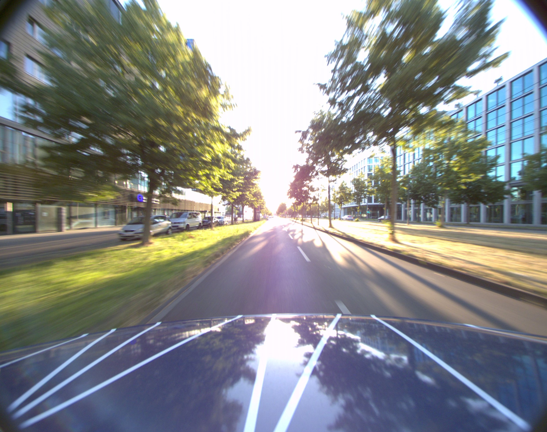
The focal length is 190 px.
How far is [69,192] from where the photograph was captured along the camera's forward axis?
576cm

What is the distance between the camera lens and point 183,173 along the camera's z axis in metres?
11.1

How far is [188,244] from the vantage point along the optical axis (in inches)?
423

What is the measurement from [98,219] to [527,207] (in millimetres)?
62758

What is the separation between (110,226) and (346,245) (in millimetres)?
26598

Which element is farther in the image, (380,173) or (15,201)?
(380,173)

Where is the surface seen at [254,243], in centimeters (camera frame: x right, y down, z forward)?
(-117, 152, 1135)

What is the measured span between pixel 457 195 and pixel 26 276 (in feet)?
139

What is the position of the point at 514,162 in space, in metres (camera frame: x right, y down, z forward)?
(40.42, -9.43, 32.36)

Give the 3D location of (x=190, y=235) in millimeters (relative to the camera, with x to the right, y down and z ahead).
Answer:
(-6307, 1296, 14444)

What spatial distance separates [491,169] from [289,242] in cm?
3378

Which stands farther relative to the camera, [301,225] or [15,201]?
[301,225]

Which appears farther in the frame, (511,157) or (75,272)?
(511,157)

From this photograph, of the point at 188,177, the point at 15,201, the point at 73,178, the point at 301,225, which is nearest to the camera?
the point at 73,178

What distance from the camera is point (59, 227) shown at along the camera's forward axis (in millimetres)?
17103

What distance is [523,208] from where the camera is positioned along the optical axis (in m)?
33.5

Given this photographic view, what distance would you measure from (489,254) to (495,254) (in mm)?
134

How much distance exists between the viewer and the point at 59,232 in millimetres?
17013

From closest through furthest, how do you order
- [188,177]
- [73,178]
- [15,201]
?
1. [73,178]
2. [188,177]
3. [15,201]

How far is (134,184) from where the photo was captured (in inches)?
1053

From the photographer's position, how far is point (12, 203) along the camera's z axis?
14331 mm

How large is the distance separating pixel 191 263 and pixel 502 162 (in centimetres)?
5234

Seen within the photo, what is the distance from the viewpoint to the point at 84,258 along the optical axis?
6.98m
